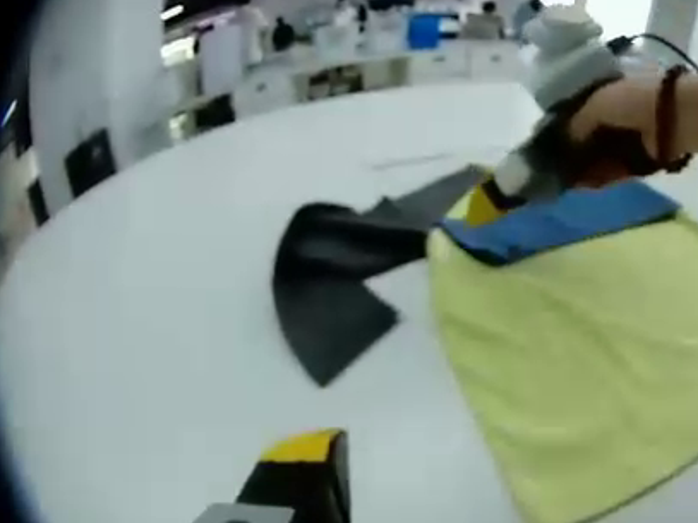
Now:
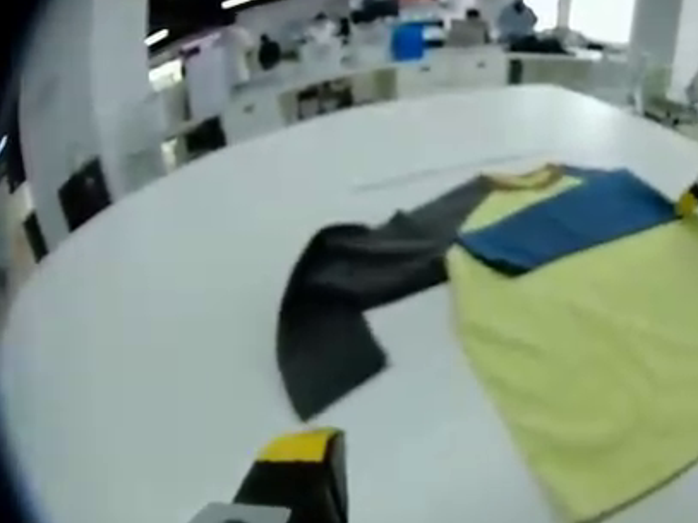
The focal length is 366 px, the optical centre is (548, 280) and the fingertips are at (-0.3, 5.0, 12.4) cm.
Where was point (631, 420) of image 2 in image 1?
[612, 425]
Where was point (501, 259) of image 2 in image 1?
[484, 249]
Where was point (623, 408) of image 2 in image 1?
[604, 412]
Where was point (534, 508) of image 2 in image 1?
[505, 515]
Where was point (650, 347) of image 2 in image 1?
[637, 348]
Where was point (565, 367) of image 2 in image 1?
[546, 366]
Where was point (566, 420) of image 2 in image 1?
[548, 417]
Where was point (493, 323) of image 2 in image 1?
[472, 316]
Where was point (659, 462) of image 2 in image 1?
[638, 471]
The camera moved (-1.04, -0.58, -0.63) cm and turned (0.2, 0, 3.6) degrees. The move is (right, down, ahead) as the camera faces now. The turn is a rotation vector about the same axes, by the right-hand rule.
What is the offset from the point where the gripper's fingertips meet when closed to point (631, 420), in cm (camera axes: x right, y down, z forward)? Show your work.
Match in image 1: (612, 425)
Lens distortion: too large to triangulate
Depth ≈ 23.2 cm
Right of the camera ≈ 5.7 cm
Down from the camera ≈ 9.6 cm
Offset = (right, down, depth) - fingertips = (5.7, 9.6, 23.2) - (-0.3, 5.0, 12.4) = (6.0, 4.6, 10.8) cm
Between the fingers? no
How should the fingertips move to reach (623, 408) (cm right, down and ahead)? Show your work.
Match in image 1: (604, 412)
Lens distortion: too large to triangulate
Depth ≈ 23.9 cm
Right of the camera ≈ 5.2 cm
Down from the camera ≈ 8.9 cm
Offset = (right, down, depth) - fingertips = (5.2, 8.9, 23.9) - (-0.3, 5.0, 12.4) = (5.5, 3.9, 11.5) cm
Between the fingers? no
